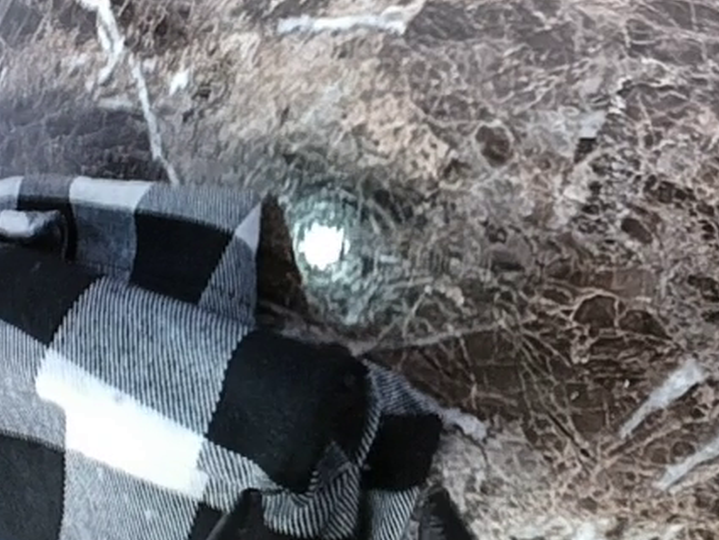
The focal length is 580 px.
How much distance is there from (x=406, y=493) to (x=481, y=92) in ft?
0.318

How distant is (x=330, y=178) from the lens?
15.4cm

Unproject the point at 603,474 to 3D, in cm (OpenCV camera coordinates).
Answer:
(5.6, 4.8, 12.0)

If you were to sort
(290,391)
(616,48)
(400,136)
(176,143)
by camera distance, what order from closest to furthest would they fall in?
(290,391) < (616,48) < (400,136) < (176,143)

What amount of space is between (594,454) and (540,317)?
0.035 metres

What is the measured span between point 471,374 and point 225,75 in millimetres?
116

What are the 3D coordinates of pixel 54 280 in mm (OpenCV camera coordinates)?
(-68, 3, 118)

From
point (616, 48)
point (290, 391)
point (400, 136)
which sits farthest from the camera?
point (400, 136)

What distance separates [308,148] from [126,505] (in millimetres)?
103

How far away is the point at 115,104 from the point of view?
0.192 meters

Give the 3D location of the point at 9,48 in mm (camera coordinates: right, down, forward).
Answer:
(-171, -105, 232)

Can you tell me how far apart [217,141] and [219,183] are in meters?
0.013

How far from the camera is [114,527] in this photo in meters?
0.115

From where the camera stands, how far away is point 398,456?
0.123m

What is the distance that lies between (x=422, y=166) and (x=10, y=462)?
130 millimetres

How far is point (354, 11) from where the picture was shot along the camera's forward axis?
0.505 ft

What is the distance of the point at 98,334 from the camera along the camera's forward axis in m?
0.109

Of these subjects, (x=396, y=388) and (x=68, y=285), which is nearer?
(x=68, y=285)

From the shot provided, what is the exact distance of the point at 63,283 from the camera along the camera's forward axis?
11.7 centimetres

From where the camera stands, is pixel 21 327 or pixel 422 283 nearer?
pixel 21 327

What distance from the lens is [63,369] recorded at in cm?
10.9

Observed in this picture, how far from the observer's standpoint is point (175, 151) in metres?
0.178

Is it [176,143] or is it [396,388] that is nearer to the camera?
[396,388]
